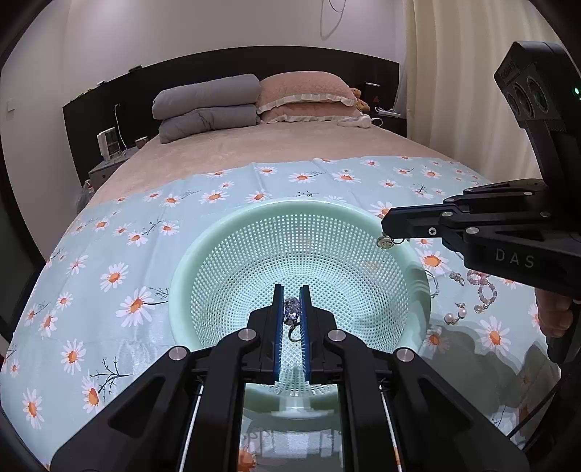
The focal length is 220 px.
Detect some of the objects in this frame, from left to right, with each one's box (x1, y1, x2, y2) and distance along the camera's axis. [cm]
1. black headboard: [63, 46, 399, 182]; 137.0 cm
2. gray folded blanket: [152, 74, 261, 120]; 104.1 cm
3. gray folded blanket: [159, 104, 260, 144]; 104.9 cm
4. light green plastic basket: [169, 199, 430, 418]; 23.7 cm
5. pink pillow: [256, 71, 357, 114]; 114.0 cm
6. pink pillow: [260, 102, 362, 123]; 123.5 cm
7. brown teddy bear: [350, 88, 370, 112]; 147.5 cm

